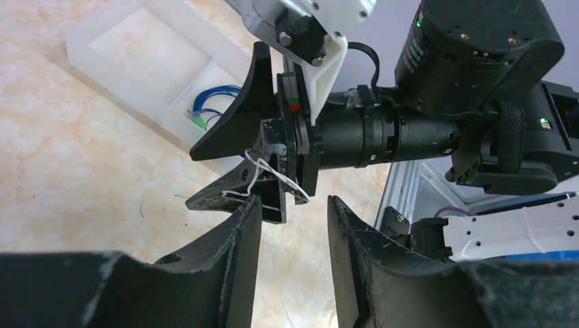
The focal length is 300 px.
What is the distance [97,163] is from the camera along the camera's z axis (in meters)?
0.365

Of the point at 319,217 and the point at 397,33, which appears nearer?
the point at 319,217

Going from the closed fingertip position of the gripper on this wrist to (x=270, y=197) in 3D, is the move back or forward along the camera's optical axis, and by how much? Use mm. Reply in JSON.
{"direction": "forward", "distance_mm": 65}

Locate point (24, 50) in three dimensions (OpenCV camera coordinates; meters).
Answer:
(-0.336, -0.141, 0.364)

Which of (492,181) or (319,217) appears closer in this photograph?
(492,181)

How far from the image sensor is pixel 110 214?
35.4 cm

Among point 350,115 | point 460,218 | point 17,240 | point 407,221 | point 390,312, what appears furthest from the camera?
point 407,221

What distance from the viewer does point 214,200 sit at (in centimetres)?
22.7

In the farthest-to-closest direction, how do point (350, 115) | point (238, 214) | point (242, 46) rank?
point (242, 46)
point (350, 115)
point (238, 214)

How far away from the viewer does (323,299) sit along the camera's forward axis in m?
0.475

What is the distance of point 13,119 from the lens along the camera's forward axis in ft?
1.096

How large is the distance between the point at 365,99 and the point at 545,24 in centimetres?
9.5

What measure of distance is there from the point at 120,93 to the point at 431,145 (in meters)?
0.395

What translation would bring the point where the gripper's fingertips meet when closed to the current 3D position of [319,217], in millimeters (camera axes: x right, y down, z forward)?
(44, 76, 378)

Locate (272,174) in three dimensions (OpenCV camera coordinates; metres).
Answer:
(-0.014, 0.007, 0.184)

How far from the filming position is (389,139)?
0.664 ft

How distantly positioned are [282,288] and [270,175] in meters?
0.313

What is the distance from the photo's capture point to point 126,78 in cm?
37.5

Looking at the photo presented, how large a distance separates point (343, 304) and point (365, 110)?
0.441ft

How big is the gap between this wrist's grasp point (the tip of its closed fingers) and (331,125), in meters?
0.067

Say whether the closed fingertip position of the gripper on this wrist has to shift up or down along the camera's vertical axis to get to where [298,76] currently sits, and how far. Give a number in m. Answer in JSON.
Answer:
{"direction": "up", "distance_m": 0.073}

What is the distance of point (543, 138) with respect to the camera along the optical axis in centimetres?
18.9

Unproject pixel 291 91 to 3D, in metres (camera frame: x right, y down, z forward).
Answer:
(-0.001, -0.044, 0.177)

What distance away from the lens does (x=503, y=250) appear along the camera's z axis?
15.69 inches

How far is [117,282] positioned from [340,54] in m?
0.135

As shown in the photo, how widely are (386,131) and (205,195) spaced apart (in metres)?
0.138

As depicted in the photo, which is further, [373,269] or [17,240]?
[17,240]
